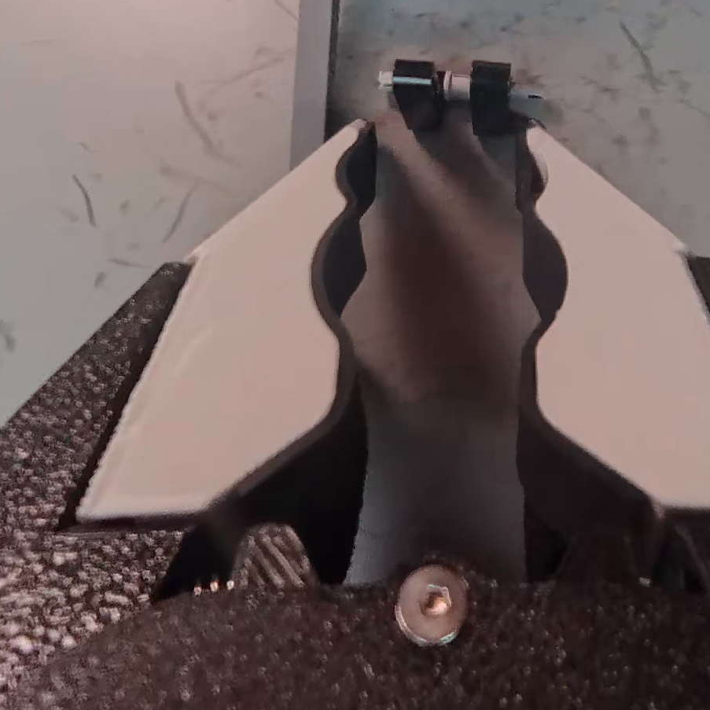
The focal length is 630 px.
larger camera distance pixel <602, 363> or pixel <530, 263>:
pixel <530, 263>
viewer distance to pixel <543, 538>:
6 inches
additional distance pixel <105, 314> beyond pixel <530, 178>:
2 inches
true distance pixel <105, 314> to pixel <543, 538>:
4 inches
